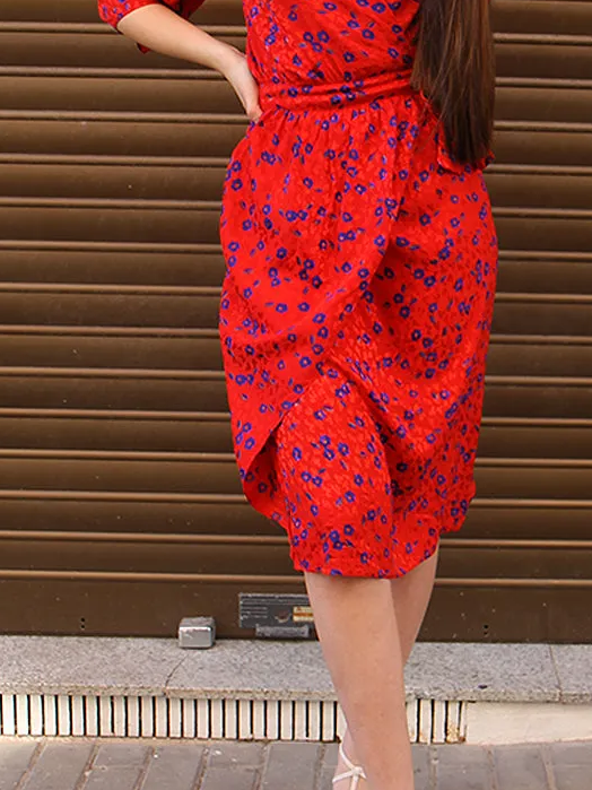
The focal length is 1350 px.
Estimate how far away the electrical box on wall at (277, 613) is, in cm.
338.7
